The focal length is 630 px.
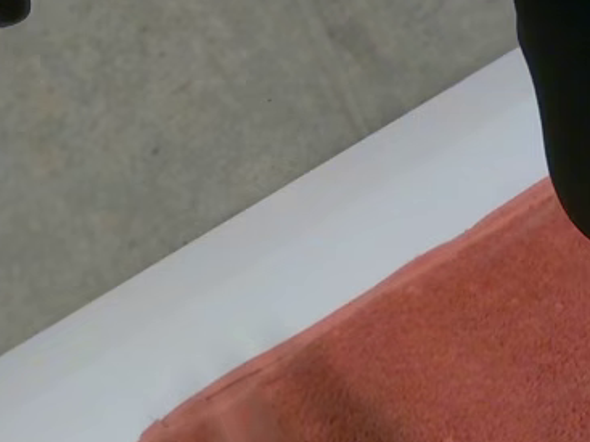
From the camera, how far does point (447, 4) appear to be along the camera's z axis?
27.42 inches

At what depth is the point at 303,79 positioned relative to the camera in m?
0.662

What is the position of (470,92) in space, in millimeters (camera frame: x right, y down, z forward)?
(180, -134, 657)

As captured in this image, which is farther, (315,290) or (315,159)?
(315,159)

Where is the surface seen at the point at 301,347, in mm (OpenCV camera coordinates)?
(3, 70, 360)

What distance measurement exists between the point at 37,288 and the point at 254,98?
0.955 feet

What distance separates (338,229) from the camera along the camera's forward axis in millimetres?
490

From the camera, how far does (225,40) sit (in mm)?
630

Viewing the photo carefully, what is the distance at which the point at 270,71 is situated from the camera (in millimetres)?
650

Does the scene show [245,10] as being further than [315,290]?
Yes

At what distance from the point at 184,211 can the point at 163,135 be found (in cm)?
8.1

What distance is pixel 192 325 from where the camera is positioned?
45.7 centimetres

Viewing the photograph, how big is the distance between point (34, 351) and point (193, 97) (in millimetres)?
287

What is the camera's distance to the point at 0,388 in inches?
20.86

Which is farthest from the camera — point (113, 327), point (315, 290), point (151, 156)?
point (151, 156)

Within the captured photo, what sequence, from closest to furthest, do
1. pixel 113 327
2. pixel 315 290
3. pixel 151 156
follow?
1. pixel 315 290
2. pixel 113 327
3. pixel 151 156

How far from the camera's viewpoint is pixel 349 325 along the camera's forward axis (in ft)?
1.170

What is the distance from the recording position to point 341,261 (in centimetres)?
43.6

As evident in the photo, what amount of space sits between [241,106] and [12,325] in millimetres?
319

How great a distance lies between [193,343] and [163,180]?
0.251 meters

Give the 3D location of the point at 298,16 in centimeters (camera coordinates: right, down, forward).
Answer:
(0.3, -21.4, 64.8)

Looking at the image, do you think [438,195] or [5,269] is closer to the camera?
[438,195]

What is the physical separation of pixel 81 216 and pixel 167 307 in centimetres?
17.2
